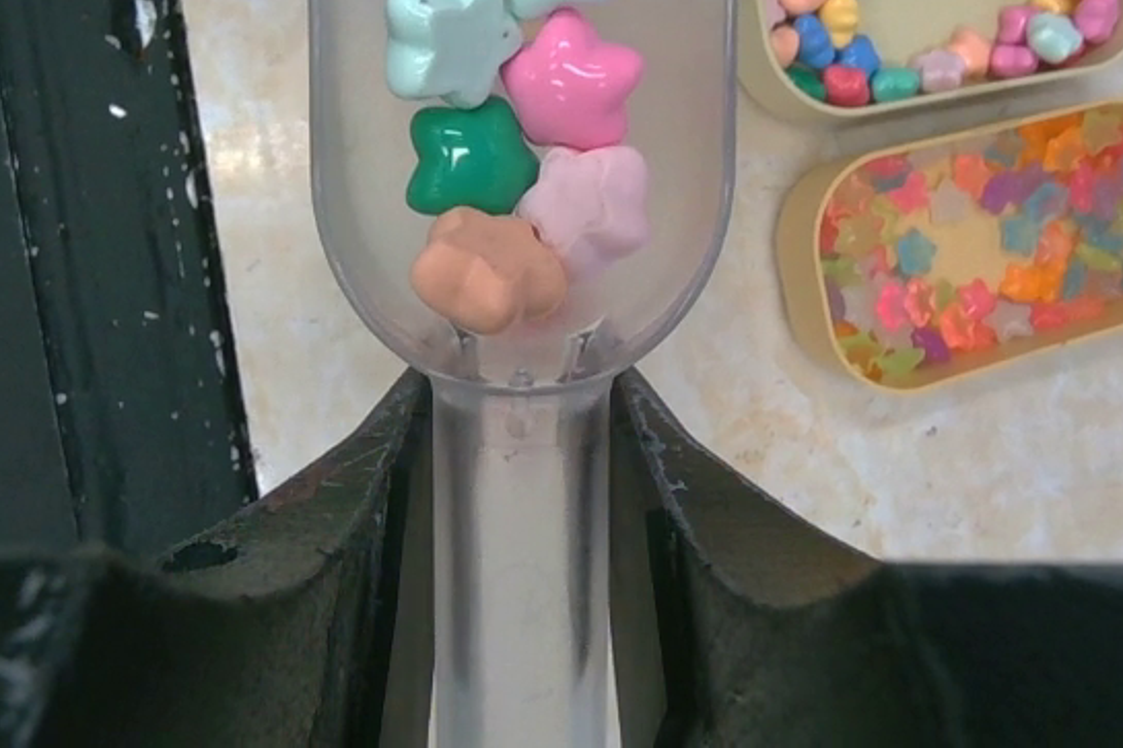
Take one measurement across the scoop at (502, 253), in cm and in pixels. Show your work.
True span ≈ 5.4 cm
Edge pixels: (326, 253), (716, 253)
Span in pixels = 716 - 326 = 390 px
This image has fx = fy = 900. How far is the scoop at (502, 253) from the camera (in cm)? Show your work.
Depth = focal length · true span / span in pixels = 900 · 5.4 / 390 = 12.5 cm
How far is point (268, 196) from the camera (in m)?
0.35
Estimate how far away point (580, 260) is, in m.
0.12
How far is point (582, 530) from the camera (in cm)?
12.3
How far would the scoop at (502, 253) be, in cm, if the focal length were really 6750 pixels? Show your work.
Depth = focal length · true span / span in pixels = 6750 · 5.4 / 390 = 93.5 cm
